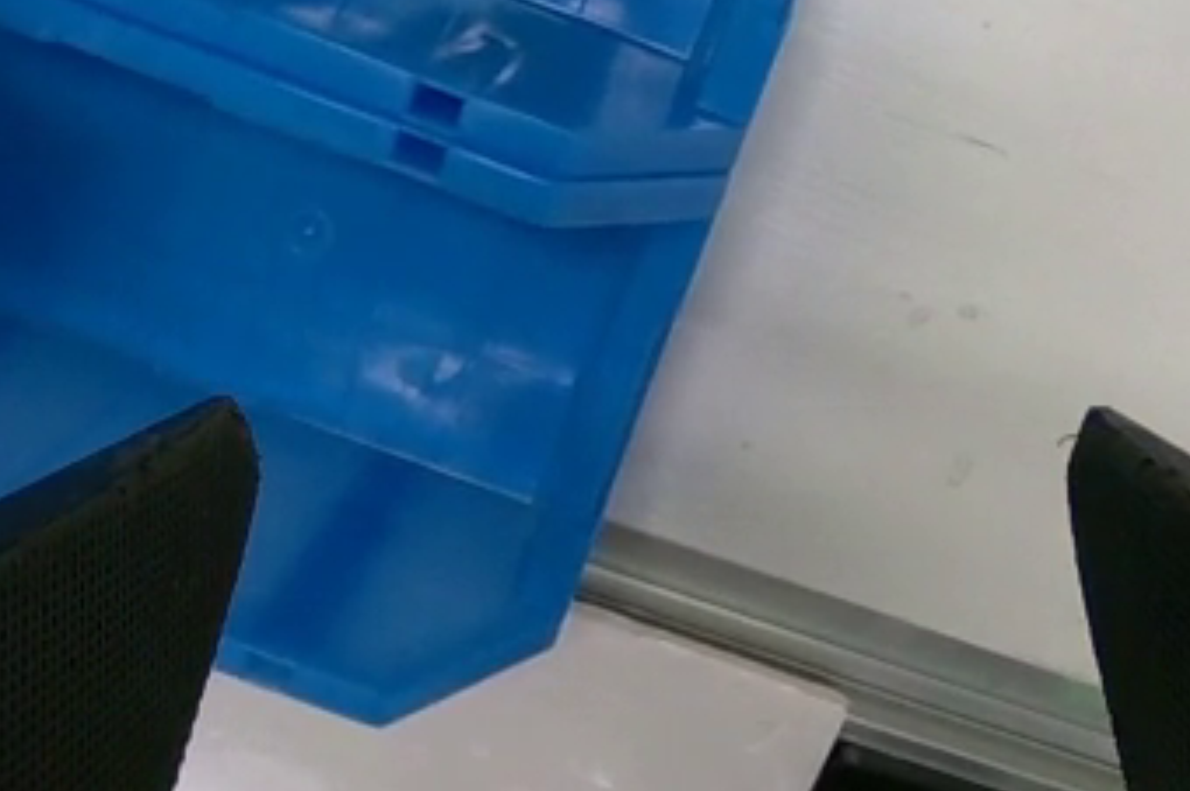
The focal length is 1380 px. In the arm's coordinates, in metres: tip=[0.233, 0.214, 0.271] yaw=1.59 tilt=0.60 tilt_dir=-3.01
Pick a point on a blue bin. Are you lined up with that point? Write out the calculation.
Blue bin: pixel (330, 127)
Going straight down, the gripper lands at: (757, 120)
Offset right in the picture ≈ -0.089 m
Offset up in the picture ≈ 0.007 m
Picture right, in the arm's axes = (cos(yaw), sin(yaw)) = (cos(1.59), sin(1.59)) = (-0.019, 1.000)
Picture up, in the arm's axes = (-sin(yaw), cos(yaw)) = (-1.000, -0.019)
Move = offset right × picture right + offset up × picture up = -0.089 × (-0.019, 1.000) + 0.007 × (-1.000, -0.019) = (-0.005, -0.089) m
New position = tip + move = (0.233, 0.214) + (-0.005, -0.089) = (0.228, 0.125) m
Length of the move = √((-0.005)² + (-0.089)²) = 0.089 m
Lined up (within 0.02 m)? 0.089 ≥ 0.02, so no
